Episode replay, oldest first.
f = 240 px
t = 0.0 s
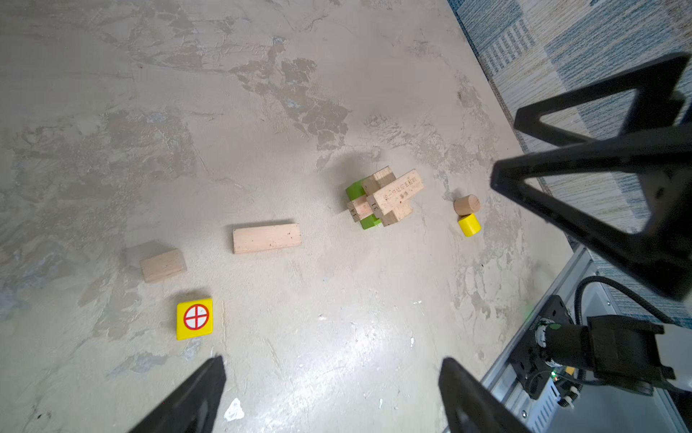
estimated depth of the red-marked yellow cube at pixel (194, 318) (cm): 22.3
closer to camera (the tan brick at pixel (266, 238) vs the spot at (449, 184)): tan brick at pixel (266, 238)
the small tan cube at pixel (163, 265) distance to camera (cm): 21.5
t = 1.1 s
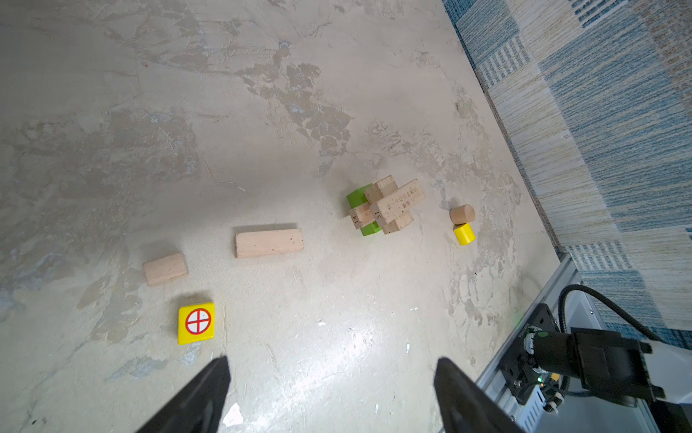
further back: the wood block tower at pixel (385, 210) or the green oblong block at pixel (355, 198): green oblong block
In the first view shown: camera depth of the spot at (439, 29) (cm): 57.0
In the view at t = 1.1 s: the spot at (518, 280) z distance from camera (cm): 49.5
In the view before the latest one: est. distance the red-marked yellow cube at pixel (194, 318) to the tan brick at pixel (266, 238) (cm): 9.6
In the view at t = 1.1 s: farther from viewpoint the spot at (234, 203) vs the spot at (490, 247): spot at (490, 247)
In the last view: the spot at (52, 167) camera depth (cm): 21.8
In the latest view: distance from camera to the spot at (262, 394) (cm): 24.8
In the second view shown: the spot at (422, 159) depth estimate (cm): 45.0
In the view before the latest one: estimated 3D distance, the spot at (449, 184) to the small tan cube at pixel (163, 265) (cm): 44.1
